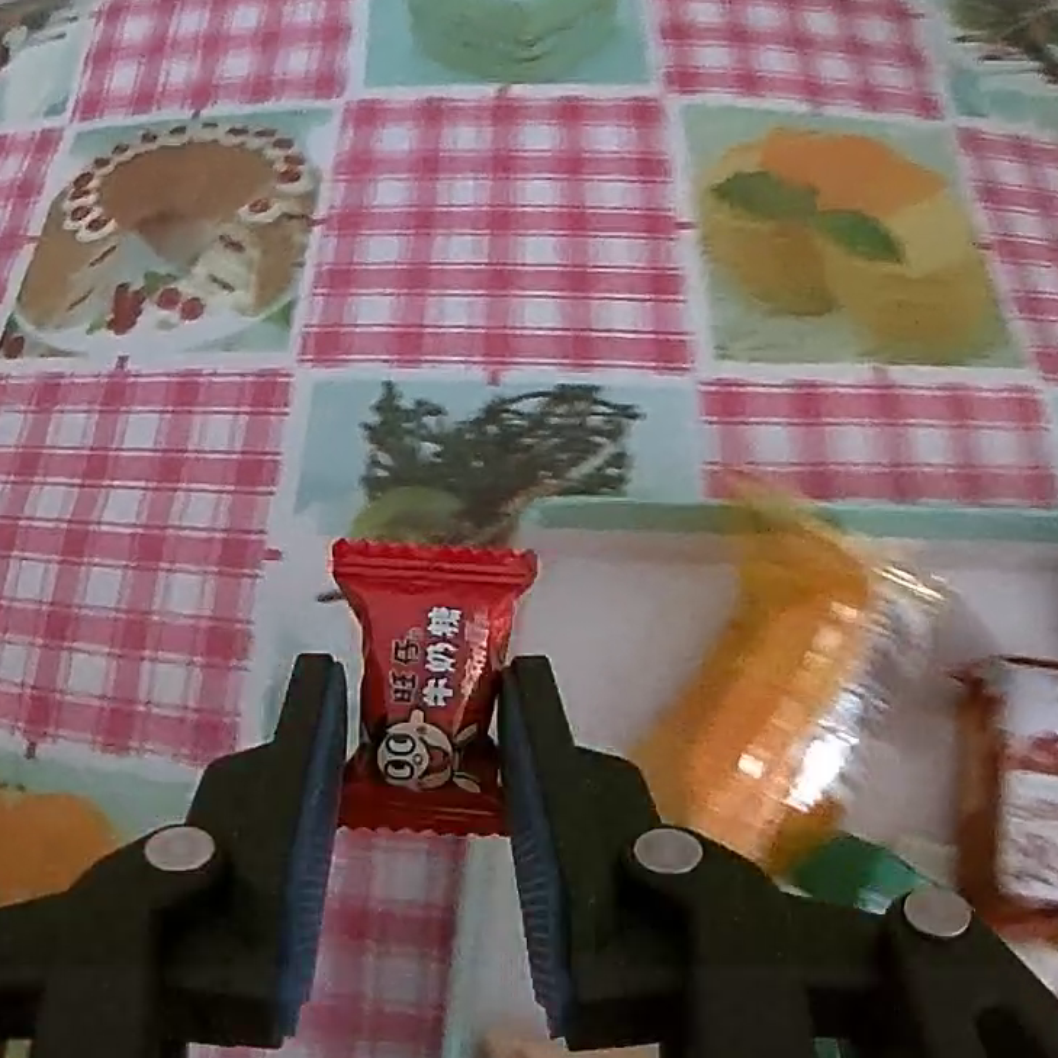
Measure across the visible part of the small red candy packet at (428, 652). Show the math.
Real span ≈ 3.9 cm
Endpoints: (418, 830), (435, 546)
Span in pixels = √((435 − 418)² + (830 − 546)²) = 285 px
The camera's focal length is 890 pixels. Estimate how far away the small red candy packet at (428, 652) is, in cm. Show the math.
Depth = focal length × real span ÷ span in pixels = 890 × 3.9 ÷ 285 = 12.2 cm
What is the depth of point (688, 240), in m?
0.283
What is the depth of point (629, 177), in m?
0.297
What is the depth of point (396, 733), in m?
0.114
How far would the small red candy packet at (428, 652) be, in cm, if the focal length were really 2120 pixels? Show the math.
Depth = focal length × real span ÷ span in pixels = 2120 × 3.9 ÷ 285 = 29.0 cm
